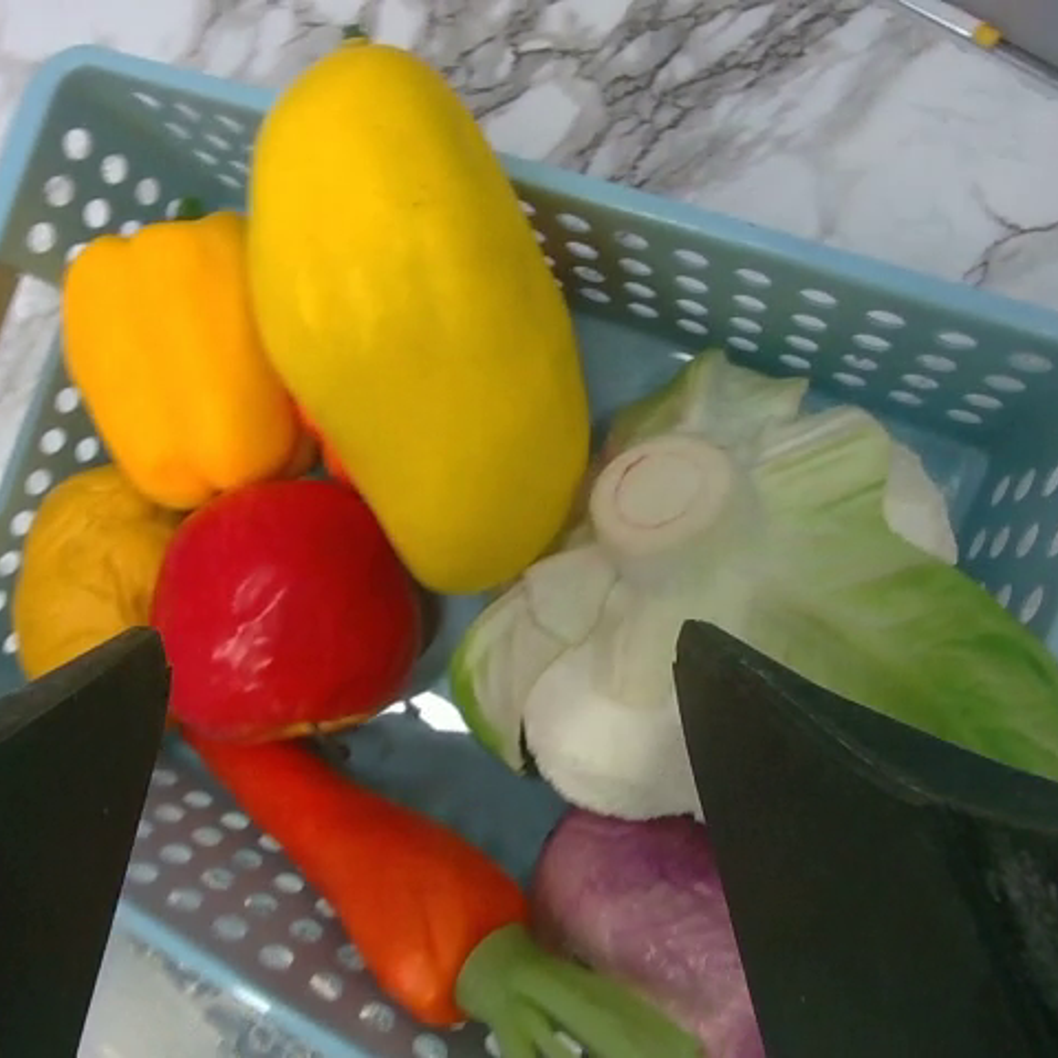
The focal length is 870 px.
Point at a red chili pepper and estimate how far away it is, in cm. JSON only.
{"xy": [430, 913], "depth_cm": 20.5}
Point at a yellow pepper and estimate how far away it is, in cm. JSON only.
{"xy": [175, 380], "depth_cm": 24.0}
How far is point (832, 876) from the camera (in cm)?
8.8
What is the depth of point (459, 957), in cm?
20.1
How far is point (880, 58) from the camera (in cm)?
25.7
